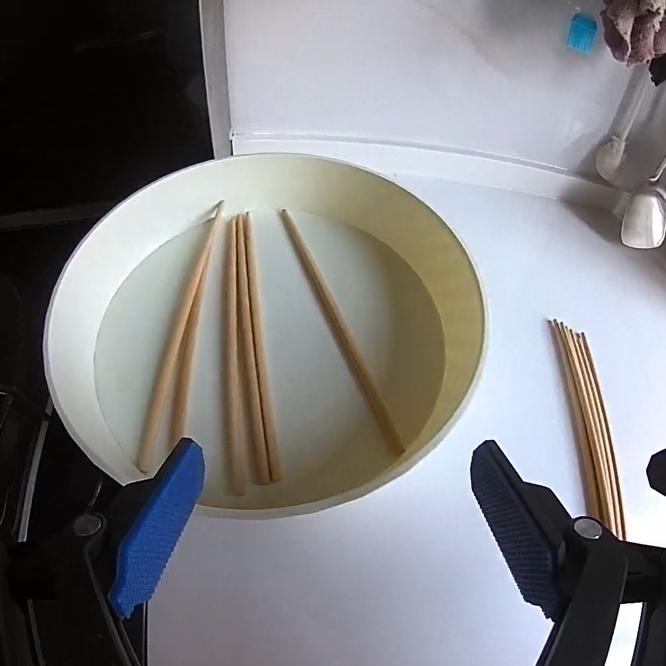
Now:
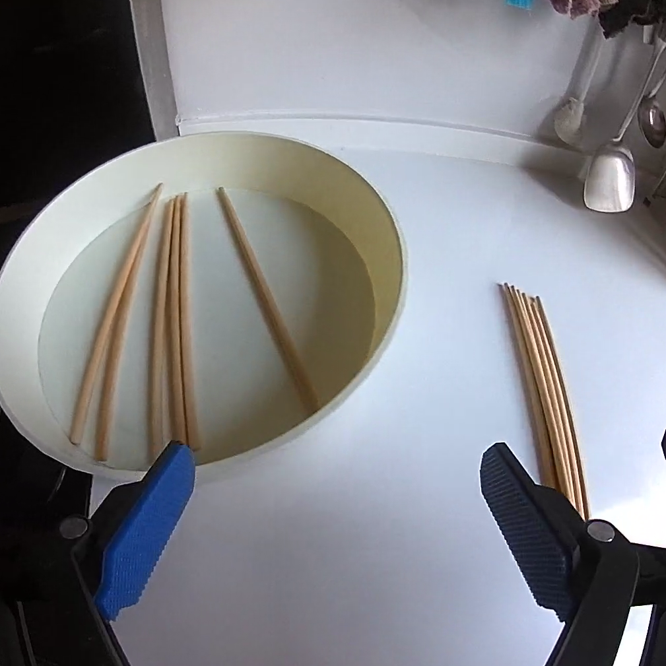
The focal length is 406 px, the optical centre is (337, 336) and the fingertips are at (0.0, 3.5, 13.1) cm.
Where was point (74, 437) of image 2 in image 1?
[143, 464]
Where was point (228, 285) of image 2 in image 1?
[299, 310]
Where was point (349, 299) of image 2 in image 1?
[420, 332]
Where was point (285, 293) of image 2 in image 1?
[358, 322]
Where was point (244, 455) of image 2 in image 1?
[332, 498]
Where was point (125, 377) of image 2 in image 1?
[197, 402]
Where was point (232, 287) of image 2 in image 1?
[303, 313]
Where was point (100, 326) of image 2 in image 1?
[167, 345]
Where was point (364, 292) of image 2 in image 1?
[433, 325]
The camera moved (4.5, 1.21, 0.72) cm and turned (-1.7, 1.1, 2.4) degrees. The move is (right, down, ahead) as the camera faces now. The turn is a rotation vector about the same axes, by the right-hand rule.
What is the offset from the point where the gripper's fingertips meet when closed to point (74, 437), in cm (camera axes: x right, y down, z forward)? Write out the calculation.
Same point in image 1: (143, 464)
Lens distortion: too large to triangulate
Estimated depth: about 20.8 cm
Right of the camera: about -16.3 cm
Down from the camera: about 6.2 cm
From the fingertips = (right, down, depth) - fingertips = (-16.3, 6.2, 20.8) - (0.0, 3.5, 13.1) = (-16.3, 2.7, 7.7) cm
Between the fingers? no
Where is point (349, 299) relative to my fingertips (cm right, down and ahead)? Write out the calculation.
Same point in image 1: (420, 332)
Lens distortion: small
Without the rotation = (420, 332) rotated by (1.7, -1.1, -2.4) degrees = (411, 317)
Disparity in x = 411 - 349 = 62 px
Pixels from centre = 411 - 337 = 74 px
Depth = (focal length * move right - pixels from centre * move ahead) / disparity = (406 * 4.5 - 74 * 0.72) / 62 = (1827 - 53.28) / 62 = 1773.72 / 62 = 28.6 cm
Right of the camera = (x - centre x) * depth / focal length = (349 - 337) * 28.6 / 406 = 0.8 cm
Down from the camera = (y - centre y) * depth / focal length = (299 - 336) * 28.6 / 406 = -2.6 cm
From the fingertips = (right, down, depth) - fingertips = (0.8, -2.6, 28.6) - (0.0, 3.5, 13.1) = (0.8, -6.1, 15.5) cm
Between the fingers? no
